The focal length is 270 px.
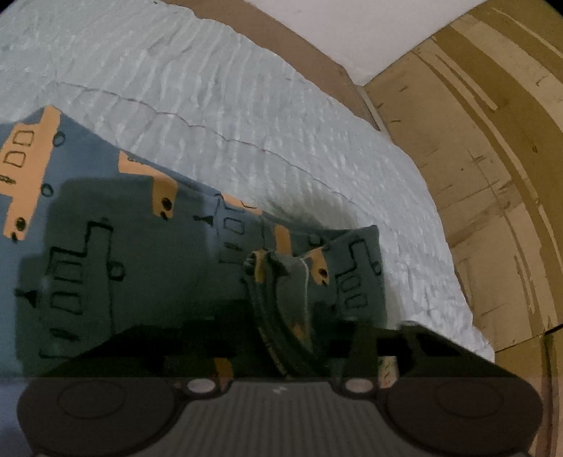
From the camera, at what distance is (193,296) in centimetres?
13.8

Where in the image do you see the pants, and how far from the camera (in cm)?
[140,245], 13.1 cm

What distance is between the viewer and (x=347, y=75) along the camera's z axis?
3.449 feet

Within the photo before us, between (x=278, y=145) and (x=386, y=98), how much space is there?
1098mm

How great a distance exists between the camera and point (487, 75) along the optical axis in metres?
0.690

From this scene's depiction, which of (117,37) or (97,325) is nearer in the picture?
(97,325)

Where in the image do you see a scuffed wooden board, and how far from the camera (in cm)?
[496,173], 63.9 cm

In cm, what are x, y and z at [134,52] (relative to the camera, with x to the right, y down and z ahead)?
(-15.6, -19.0, 21.0)

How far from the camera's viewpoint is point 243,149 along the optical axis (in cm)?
24.5

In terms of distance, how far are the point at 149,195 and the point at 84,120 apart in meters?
0.089

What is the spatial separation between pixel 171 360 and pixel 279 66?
0.447 m

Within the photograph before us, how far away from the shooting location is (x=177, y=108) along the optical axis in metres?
0.216

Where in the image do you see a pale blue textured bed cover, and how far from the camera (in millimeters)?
(242,100), 281 millimeters

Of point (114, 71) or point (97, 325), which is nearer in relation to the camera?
point (97, 325)

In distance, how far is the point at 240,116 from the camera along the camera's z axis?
26.6 centimetres

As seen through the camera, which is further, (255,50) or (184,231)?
(255,50)

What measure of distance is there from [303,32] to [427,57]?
0.592 metres

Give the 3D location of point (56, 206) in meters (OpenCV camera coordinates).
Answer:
(-0.118, -0.013, 0.104)

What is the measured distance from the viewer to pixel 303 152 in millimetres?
309

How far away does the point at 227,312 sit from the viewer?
147 millimetres
